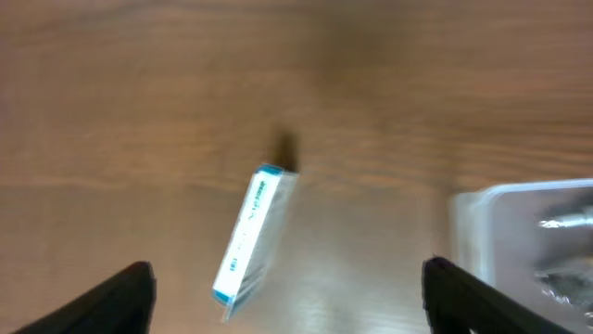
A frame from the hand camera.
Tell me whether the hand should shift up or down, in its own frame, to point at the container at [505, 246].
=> down
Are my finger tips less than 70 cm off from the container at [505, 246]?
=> yes
